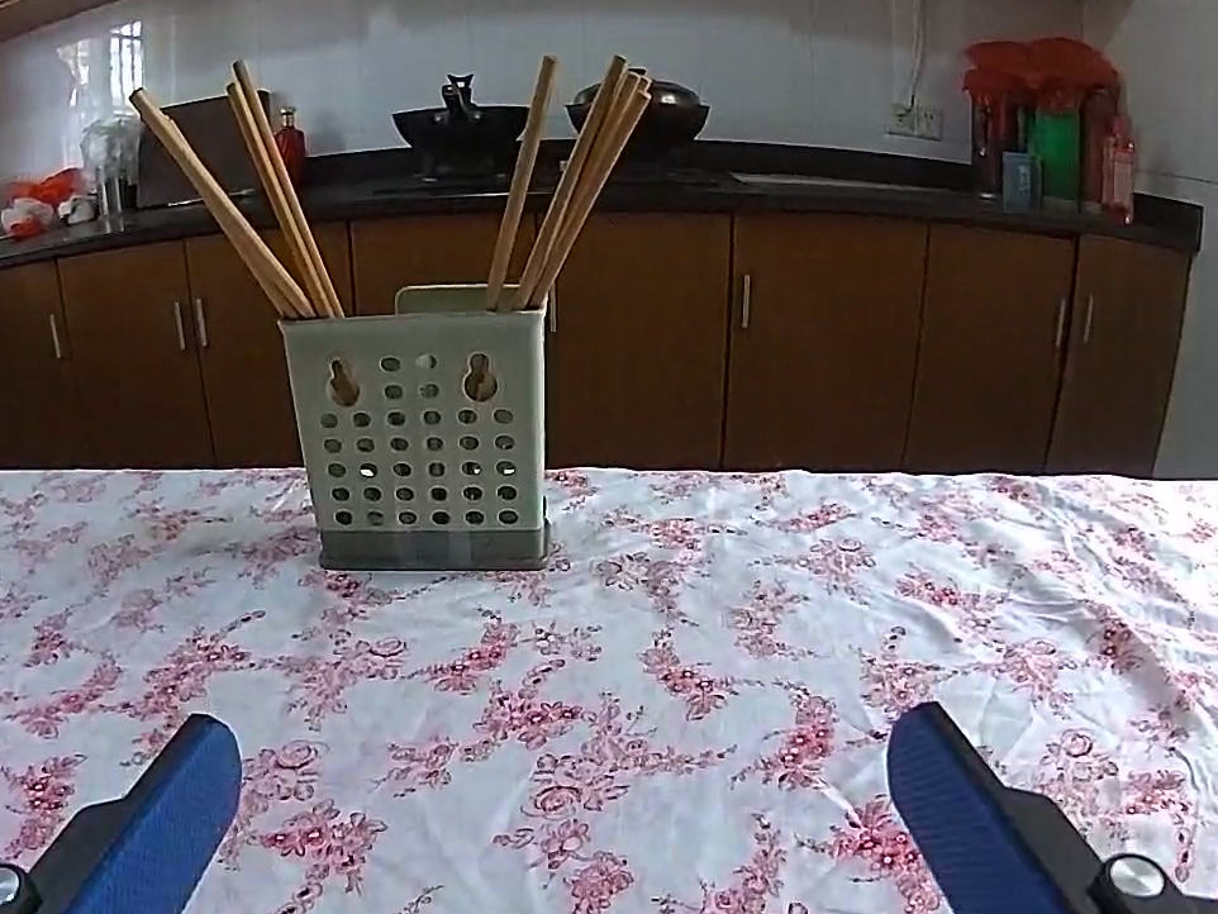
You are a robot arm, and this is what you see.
Question: Report the depth value at the perforated holder near 415,409. Give it in centimeters.
Answer: 38.5

Question: width of the perforated holder near 415,409, in centimeters?
Answer: 12.8

Question: Checking: how far is the chopstick near 282,289 from my camera right now, in centimeters?
Answer: 34.6

